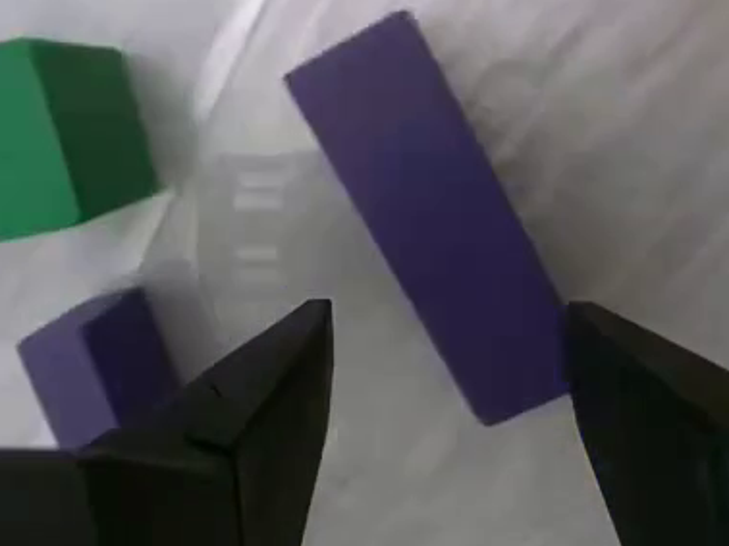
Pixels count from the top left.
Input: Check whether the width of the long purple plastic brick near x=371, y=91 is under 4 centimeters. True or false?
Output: true
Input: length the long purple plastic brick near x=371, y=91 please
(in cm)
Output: 7.2 centimeters
